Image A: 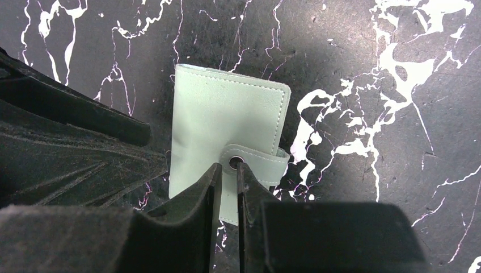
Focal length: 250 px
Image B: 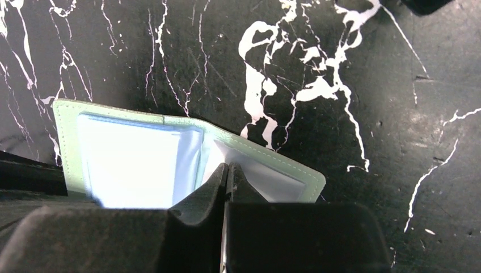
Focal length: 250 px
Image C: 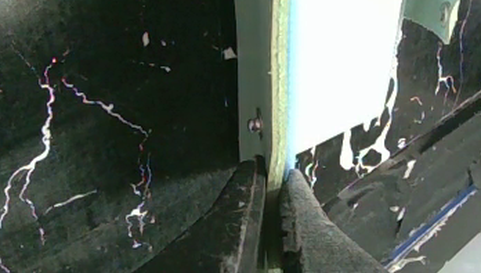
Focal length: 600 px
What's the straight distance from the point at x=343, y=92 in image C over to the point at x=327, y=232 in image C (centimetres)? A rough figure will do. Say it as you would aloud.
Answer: Thirteen centimetres
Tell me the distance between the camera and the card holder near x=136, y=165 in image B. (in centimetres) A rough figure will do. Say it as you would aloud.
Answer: Sixteen centimetres
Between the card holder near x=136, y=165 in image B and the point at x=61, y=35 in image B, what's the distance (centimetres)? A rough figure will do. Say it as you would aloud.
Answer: Eleven centimetres
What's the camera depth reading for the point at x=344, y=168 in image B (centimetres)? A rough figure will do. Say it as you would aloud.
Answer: Thirteen centimetres
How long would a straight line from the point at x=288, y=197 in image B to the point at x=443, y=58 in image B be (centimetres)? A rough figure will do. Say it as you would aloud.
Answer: Ten centimetres
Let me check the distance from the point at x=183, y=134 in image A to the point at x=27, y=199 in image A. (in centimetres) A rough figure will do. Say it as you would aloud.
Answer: Nine centimetres
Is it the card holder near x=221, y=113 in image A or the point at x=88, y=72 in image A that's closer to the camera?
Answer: The card holder near x=221, y=113 in image A
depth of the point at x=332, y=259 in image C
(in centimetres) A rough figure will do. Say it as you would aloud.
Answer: Nine centimetres
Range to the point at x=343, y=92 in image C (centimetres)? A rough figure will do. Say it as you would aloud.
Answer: Twenty-two centimetres
